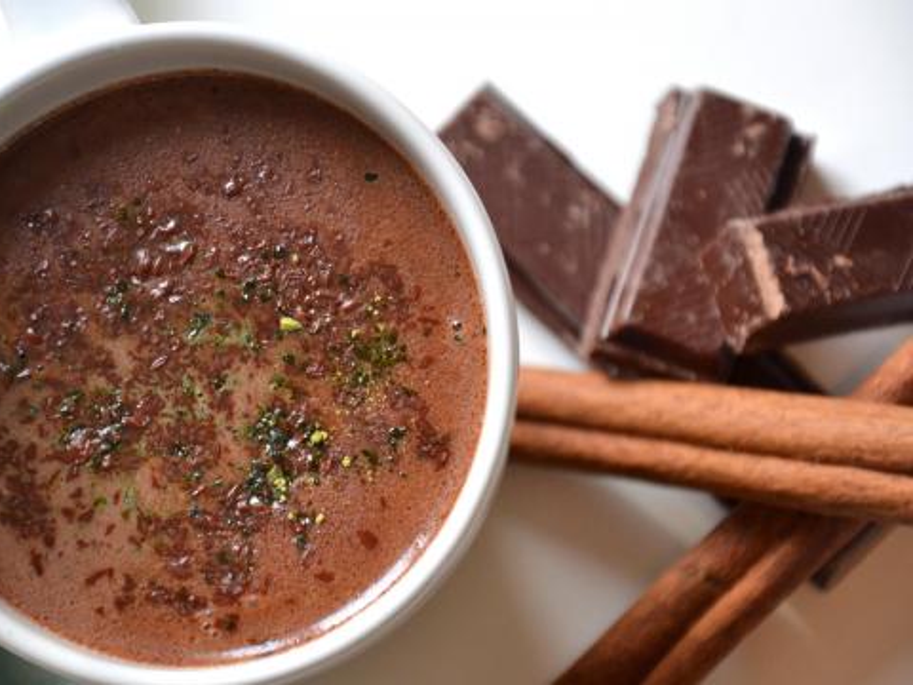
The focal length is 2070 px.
Estimate how far from the lens the chocolate piece at (x=678, y=229) is.

30.0 centimetres

The point at (x=463, y=90) — depth?

31.3 centimetres

Depth to the point at (x=33, y=371), please.

27.2 centimetres

What is the depth value of the point at (x=63, y=522)?

27.1 centimetres

Depth to the point at (x=729, y=438), please.

29.5 centimetres

